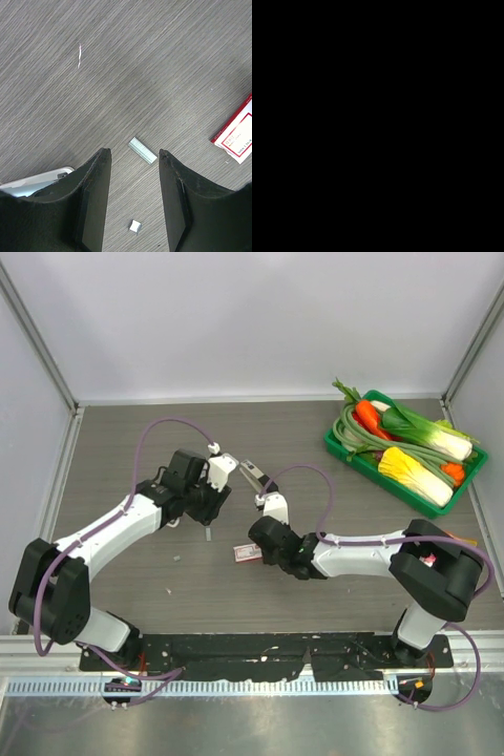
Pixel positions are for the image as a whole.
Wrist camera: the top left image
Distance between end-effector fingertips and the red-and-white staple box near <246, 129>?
135 mm

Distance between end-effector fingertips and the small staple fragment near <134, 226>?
151 mm

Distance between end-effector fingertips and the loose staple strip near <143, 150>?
89 mm

